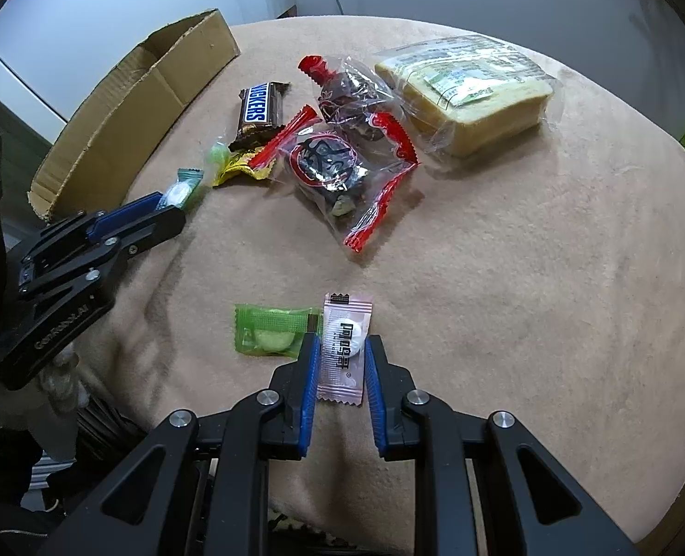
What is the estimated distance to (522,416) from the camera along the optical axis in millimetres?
105

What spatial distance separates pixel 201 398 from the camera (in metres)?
0.13

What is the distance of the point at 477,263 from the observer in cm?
12.9

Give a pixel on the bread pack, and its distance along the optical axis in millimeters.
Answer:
(471, 99), 121 millimeters

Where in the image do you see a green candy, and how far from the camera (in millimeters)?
(272, 330), 131 millimeters

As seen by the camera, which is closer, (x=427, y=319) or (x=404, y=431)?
(x=404, y=431)

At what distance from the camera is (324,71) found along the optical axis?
0.13m

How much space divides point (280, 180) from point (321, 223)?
0.133 feet

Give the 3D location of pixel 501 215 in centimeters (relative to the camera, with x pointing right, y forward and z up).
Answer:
(8.5, 13.3, 3.3)

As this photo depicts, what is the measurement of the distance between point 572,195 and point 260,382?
8.24 inches

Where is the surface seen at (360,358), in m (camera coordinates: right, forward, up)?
(0.008, 0.121, -0.035)

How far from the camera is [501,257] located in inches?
5.02

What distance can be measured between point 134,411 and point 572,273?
278 millimetres

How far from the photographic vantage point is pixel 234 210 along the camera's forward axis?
0.16m

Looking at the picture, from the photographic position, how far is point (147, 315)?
15.0 centimetres

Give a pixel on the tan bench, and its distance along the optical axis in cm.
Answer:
[520, 264], 12.5 cm

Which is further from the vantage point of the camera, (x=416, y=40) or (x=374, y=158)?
(x=416, y=40)

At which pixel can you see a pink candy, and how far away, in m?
[345,344], 0.123 m

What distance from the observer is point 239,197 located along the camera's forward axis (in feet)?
0.53
